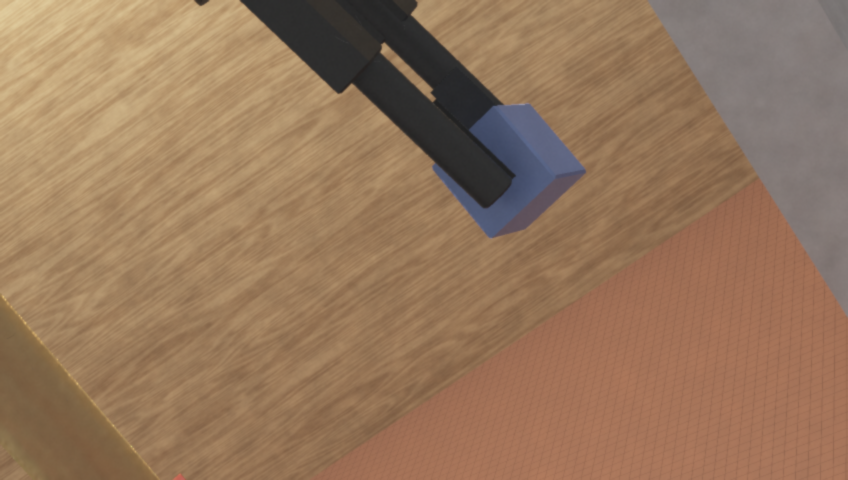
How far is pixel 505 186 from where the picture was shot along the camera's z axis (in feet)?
1.993

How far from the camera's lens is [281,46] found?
11.342ft

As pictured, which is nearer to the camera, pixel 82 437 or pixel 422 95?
pixel 422 95

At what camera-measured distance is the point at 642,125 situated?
11.814 feet

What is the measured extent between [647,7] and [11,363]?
2.614 metres

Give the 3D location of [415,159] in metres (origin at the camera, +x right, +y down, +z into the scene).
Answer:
(-0.019, -0.176, 3.568)

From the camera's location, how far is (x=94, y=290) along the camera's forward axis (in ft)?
11.753

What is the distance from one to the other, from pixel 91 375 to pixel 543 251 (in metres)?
1.048

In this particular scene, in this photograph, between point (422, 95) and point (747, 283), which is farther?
point (747, 283)

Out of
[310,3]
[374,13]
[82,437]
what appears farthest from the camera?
[82,437]

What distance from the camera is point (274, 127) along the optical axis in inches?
138.22

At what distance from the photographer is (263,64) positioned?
3465 mm

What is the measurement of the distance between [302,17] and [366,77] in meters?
0.034

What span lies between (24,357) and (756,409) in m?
2.018

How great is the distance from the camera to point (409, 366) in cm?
372.2

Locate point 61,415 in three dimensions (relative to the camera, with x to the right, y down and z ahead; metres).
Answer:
(-0.246, 0.119, 1.110)

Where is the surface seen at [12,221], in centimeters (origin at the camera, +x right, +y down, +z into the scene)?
(-88.5, -4.0, 351.3)

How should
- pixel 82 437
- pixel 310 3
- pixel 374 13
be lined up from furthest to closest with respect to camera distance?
pixel 82 437, pixel 374 13, pixel 310 3

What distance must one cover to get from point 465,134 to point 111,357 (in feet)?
10.248

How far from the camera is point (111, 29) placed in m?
3.406

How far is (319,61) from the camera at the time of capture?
23.21 inches

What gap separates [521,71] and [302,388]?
0.872 meters
